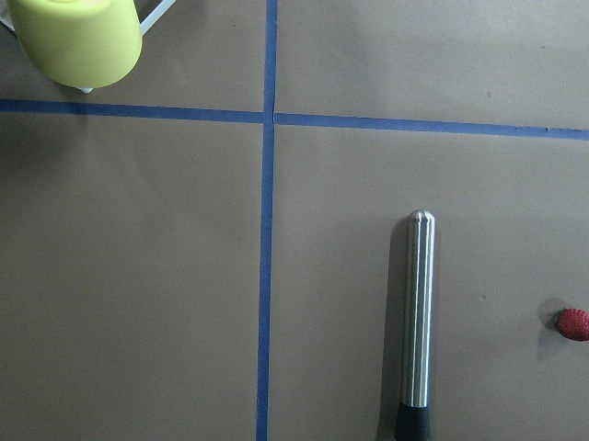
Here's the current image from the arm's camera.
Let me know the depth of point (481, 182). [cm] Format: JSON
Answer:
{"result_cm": 40.0}
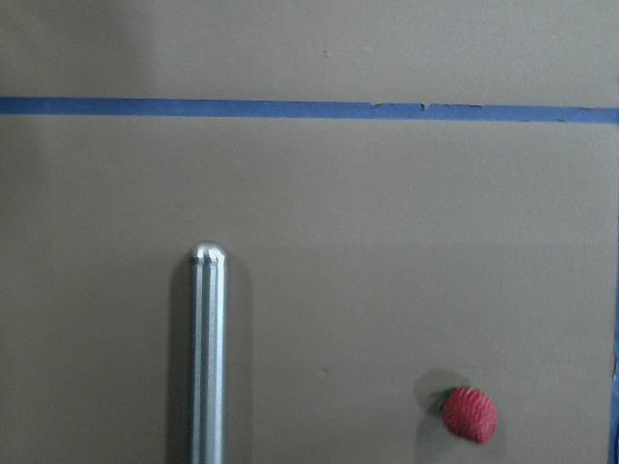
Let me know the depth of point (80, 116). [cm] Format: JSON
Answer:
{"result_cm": 25.5}
